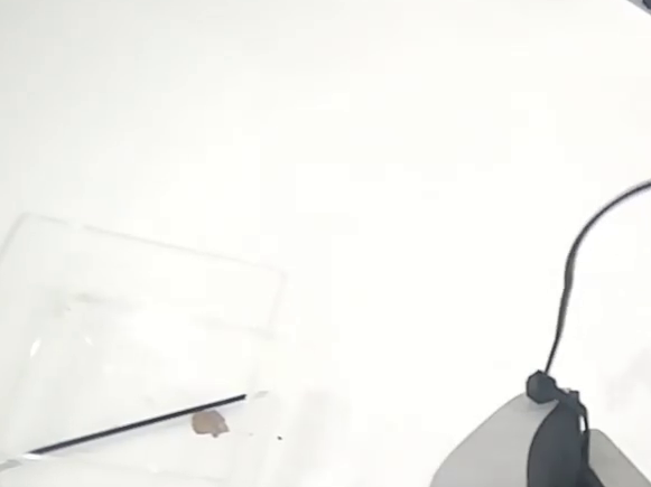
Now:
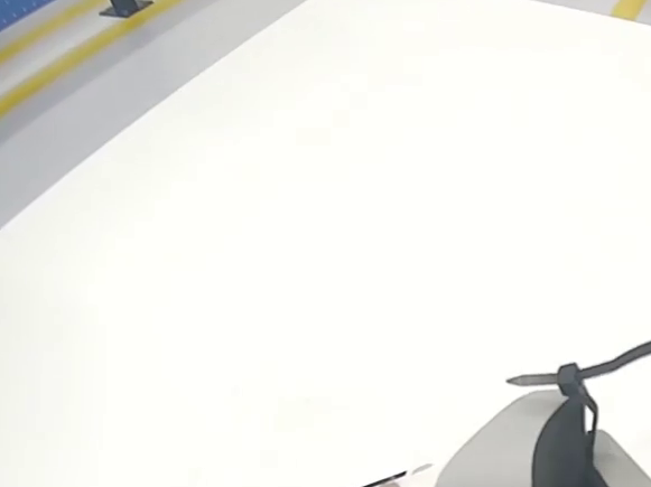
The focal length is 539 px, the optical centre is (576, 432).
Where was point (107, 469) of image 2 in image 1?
out of view
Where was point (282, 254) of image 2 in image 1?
[53, 99]
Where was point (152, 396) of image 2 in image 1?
out of view
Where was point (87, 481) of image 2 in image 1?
out of view
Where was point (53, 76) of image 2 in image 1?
out of view
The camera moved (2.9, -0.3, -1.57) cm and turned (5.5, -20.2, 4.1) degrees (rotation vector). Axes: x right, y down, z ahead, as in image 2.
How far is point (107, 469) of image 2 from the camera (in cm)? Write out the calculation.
Match in image 1: out of view, so can't triangulate
Estimated depth ≈ 26.1 cm
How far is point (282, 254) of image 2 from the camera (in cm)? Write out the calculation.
Match in image 1: (53, 99)
Lens distortion: too large to triangulate
Estimated depth ≈ 34.7 cm
